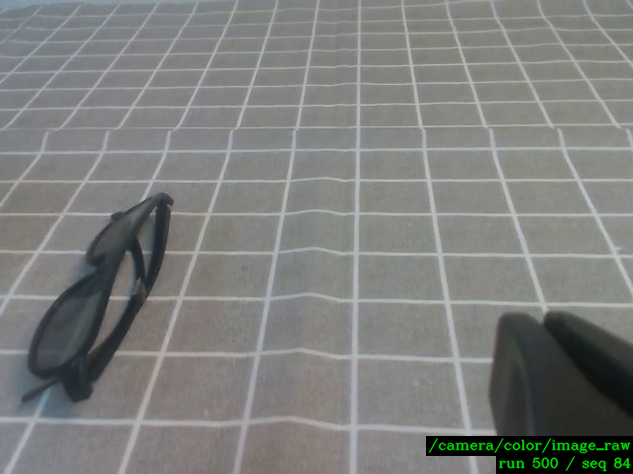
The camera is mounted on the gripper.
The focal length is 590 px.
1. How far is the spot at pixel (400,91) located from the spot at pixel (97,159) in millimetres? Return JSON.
{"estimate_mm": 271}
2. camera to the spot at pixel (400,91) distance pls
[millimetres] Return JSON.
{"estimate_mm": 546}
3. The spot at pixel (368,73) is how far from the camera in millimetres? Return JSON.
{"estimate_mm": 581}
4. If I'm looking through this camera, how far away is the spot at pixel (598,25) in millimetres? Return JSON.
{"estimate_mm": 664}
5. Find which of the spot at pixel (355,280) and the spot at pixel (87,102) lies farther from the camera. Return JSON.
{"estimate": "spot at pixel (87,102)"}
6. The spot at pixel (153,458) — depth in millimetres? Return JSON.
{"estimate_mm": 256}
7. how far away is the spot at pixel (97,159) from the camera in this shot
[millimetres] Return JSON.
{"estimate_mm": 461}
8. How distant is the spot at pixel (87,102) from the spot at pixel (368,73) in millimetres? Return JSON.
{"estimate_mm": 264}
